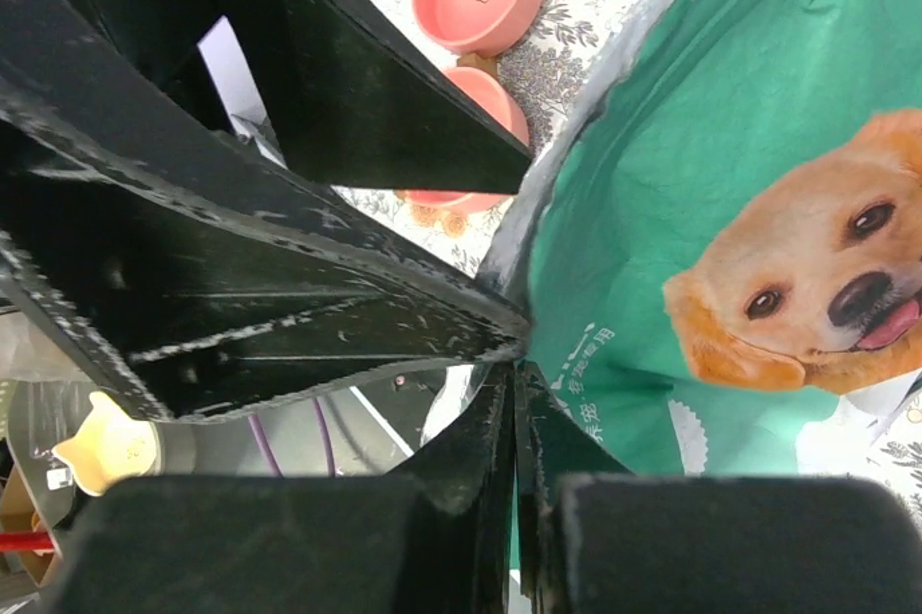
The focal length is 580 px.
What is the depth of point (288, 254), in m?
0.108
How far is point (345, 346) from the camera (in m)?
0.129
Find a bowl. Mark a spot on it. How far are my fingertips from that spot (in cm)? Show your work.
Where the fingertips would meet: at (515, 370), depth ≈ 14.9 cm
Bowl: at (476, 4), depth ≈ 55.0 cm
Forward = object depth − fingertip depth = 55.0 − 14.9 = 40.1 cm
Right of the fingertips ≈ -4.0 cm
Down from the fingertips ≈ -29.9 cm
Total distance = √(forward² + right² + down²) = √(40.1² + (-4.0)² + (-29.9)²) = 50.2 cm
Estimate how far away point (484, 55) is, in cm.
55.0
